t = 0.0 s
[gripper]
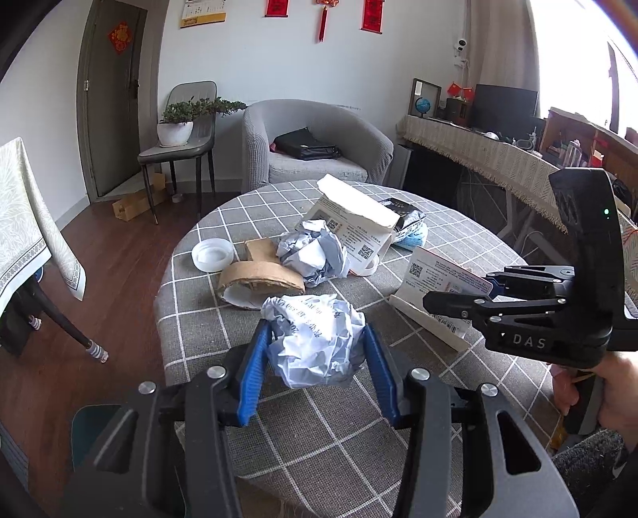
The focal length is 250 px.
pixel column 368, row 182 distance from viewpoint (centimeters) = 115.5
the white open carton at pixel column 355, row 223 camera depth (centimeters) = 21.5
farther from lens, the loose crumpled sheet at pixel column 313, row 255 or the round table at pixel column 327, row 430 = loose crumpled sheet
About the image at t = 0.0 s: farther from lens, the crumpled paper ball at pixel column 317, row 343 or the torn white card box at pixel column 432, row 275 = torn white card box
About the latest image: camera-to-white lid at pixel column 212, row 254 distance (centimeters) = 21.8
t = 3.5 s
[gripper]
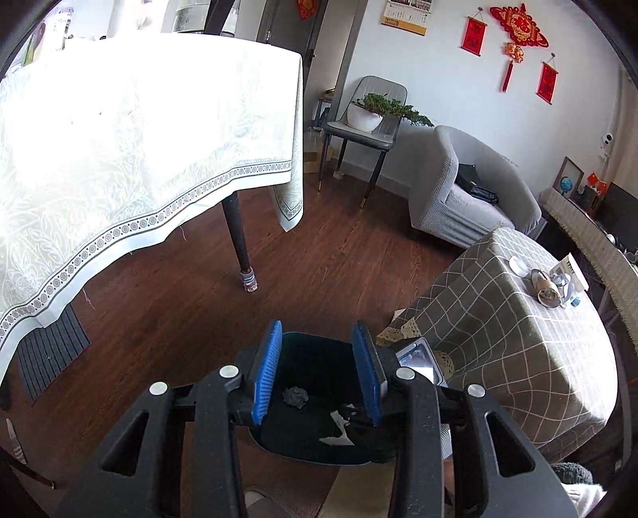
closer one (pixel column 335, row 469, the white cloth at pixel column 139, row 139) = white cloth at pixel column 139, row 139
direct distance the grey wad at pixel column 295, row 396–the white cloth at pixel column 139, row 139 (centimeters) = 61.2
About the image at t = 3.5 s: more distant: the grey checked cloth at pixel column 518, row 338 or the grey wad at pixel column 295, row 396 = grey wad
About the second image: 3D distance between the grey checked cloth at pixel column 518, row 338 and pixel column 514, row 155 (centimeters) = 174.3
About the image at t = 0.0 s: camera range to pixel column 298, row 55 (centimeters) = 112.8
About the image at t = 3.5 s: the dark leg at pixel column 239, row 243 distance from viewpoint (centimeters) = 67.4
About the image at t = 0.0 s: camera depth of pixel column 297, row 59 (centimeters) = 114.1
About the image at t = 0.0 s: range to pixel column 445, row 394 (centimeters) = 6.3
